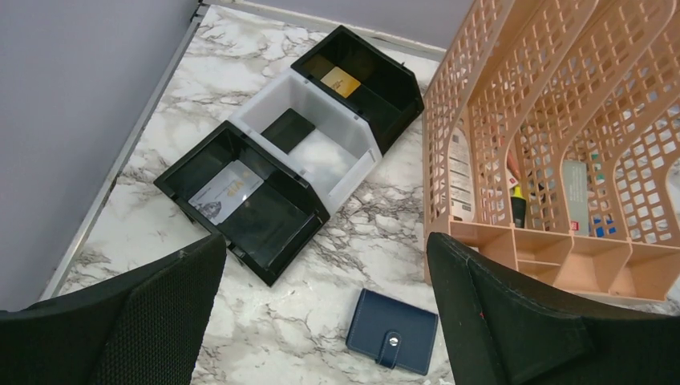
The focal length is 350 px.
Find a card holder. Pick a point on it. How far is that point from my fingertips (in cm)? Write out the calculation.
Where the fingertips would meet: pixel (326, 240), depth ≈ 14.9 cm
Card holder: pixel (393, 328), depth ≈ 43.0 cm
Forward = object depth - fingertip depth = 43.0 - 14.9 = 28.1 cm
Right of the fingertips ≈ 6.9 cm
Down from the fingertips ≈ 14.5 cm
Distance = √(forward² + right² + down²) = √(28.1² + 6.9² + 14.5²) = 32.4 cm
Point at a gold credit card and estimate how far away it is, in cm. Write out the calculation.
Pixel: (338, 79)
Edge pixels: (328, 73), (354, 91)
Size in the image = √((354 - 328)² + (91 - 73)²) = 32 px
True size ≈ 5.4 cm
Distance from the camera = focal length × true size / size in the image = 350 × 5.4 / 32 = 59.1 cm
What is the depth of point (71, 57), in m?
0.411
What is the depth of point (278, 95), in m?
0.502
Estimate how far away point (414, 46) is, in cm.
64.8
